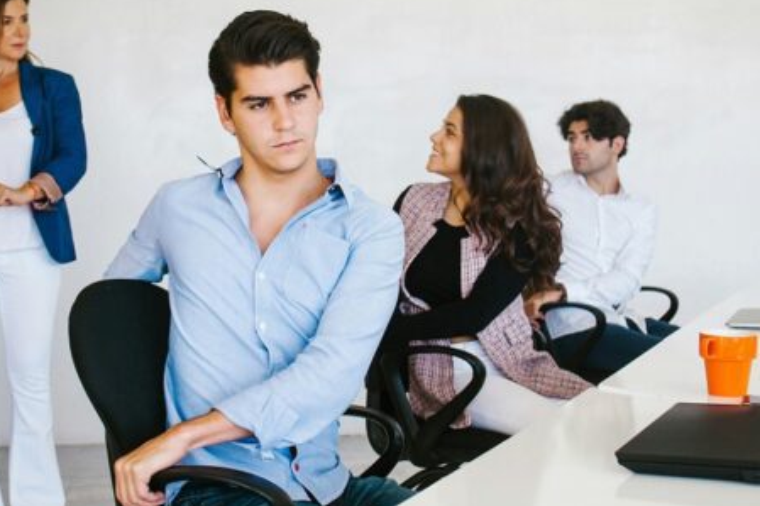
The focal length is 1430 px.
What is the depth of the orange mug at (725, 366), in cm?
208.0
